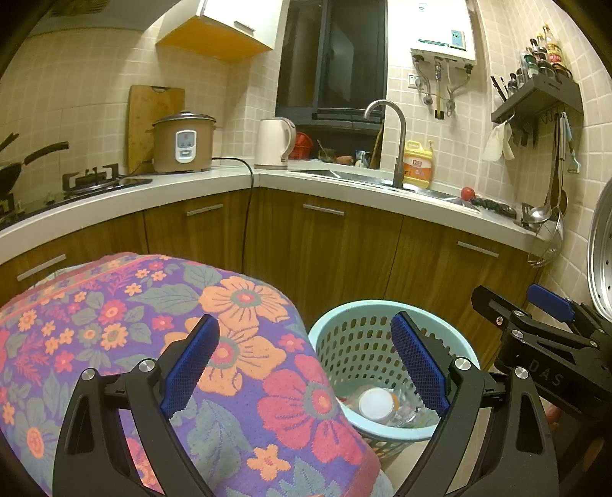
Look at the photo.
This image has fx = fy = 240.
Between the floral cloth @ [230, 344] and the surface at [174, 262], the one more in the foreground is the floral cloth @ [230, 344].
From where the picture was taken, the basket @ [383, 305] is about 0.402 m away.
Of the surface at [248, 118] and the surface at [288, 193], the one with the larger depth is the surface at [248, 118].
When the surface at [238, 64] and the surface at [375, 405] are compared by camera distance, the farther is the surface at [238, 64].
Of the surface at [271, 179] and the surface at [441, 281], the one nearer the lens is the surface at [441, 281].
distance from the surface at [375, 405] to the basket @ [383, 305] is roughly 0.220 m
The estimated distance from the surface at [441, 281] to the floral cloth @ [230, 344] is 0.642 m.
